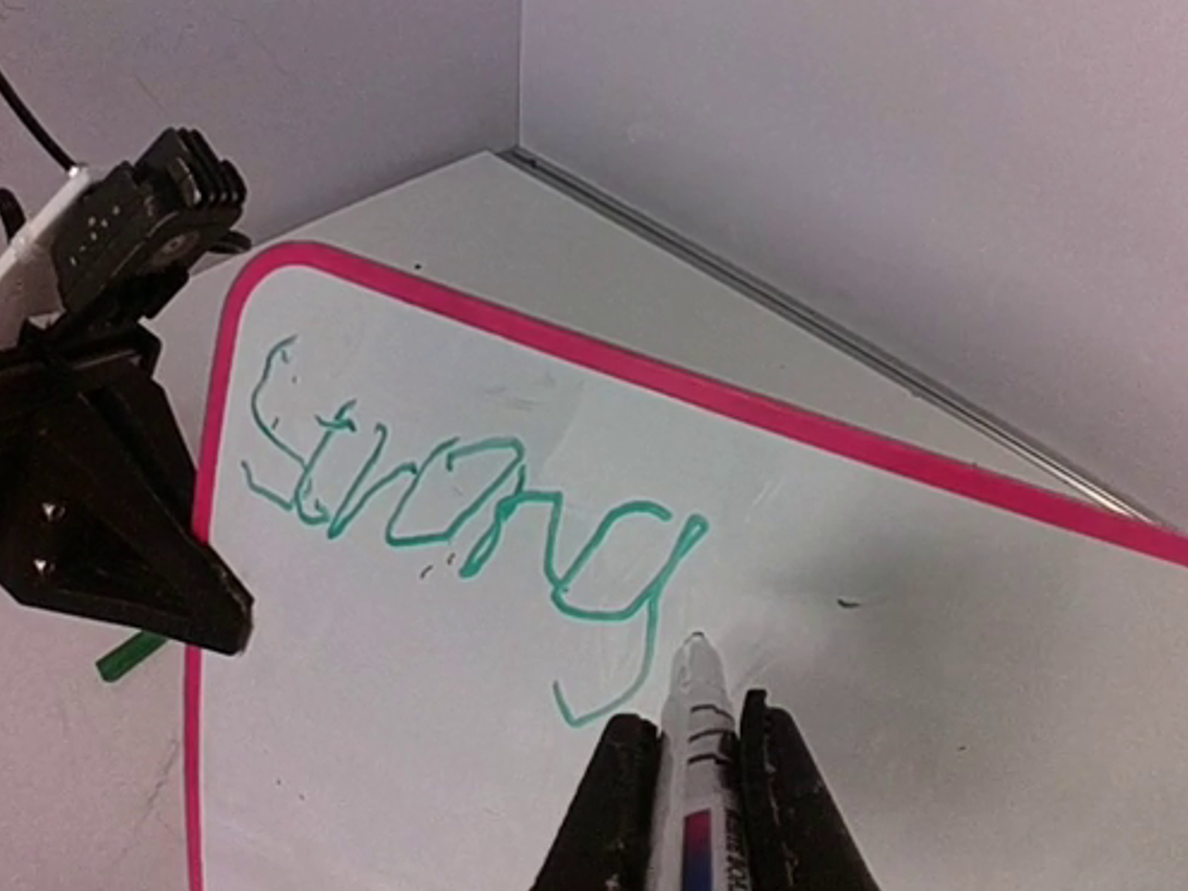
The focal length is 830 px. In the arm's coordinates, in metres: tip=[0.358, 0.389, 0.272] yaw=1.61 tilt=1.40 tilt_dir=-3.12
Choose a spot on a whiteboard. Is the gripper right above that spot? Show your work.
Whiteboard: pixel (480, 511)
Spot straight below the gripper: (712, 744)
Gap right in the picture ~ -0.047 m
Gap up in the picture ~ 0.081 m
Picture right, in the arm's axes = (cos(yaw), sin(yaw)) = (cos(1.61), sin(1.61)) = (-0.039, 0.999)
Picture up, in the arm's axes = (-sin(yaw), cos(yaw)) = (-0.999, -0.039)
Move = gap right * picture right + gap up * picture up = -0.047 * (-0.039, 0.999) + 0.081 * (-0.999, -0.039) = (-0.079, -0.050) m
Target = tip + move = (0.358, 0.389) + (-0.079, -0.050) = (0.279, 0.339) m
Distance to move = sqrt((-0.079)**2 + (-0.050)**2) = 0.093 m
Lined up (within 0.02 m)? 0.093 >= 0.02, so no
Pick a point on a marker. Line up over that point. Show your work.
Marker: pixel (698, 863)
Spot straight below the gripper: (712, 744)
Gap right in the picture ~ -0.005 m
Gap up in the picture ~ -0.023 m
Picture right, in the arm's axes = (cos(yaw), sin(yaw)) = (cos(1.61), sin(1.61)) = (-0.039, 0.999)
Picture up, in the arm's axes = (-sin(yaw), cos(yaw)) = (-0.999, -0.039)
Move = gap right * picture right + gap up * picture up = -0.005 * (-0.039, 0.999) + (-0.023) * (-0.999, -0.039) = (0.023, -0.004) m
Target = tip + move = (0.358, 0.389) + (0.023, -0.004) = (0.381, 0.385) m
Distance to move = sqrt(0.023**2 + (-0.004)**2) = 0.023 m
Lined up before the move (within 0.02 m)? 0.023 >= 0.02, so no
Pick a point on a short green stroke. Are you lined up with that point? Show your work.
Short green stroke: pixel (394, 485)
Spot straight below the gripper: (712, 744)
Gap right in the picture ~ -0.071 m
Gap up in the picture ~ 0.087 m
Picture right, in the arm's axes = (cos(yaw), sin(yaw)) = (cos(1.61), sin(1.61)) = (-0.039, 0.999)
Picture up, in the arm's axes = (-sin(yaw), cos(yaw)) = (-0.999, -0.039)
Move = gap right * picture right + gap up * picture up = -0.071 * (-0.039, 0.999) + 0.087 * (-0.999, -0.039) = (-0.084, -0.074) m
Target = tip + move = (0.358, 0.389) + (-0.084, -0.074) = (0.274, 0.315) m
Distance to move = sqrt((-0.084)**2 + (-0.074)**2) = 0.112 m
Lined up (within 0.02 m)? 0.112 >= 0.02, so no
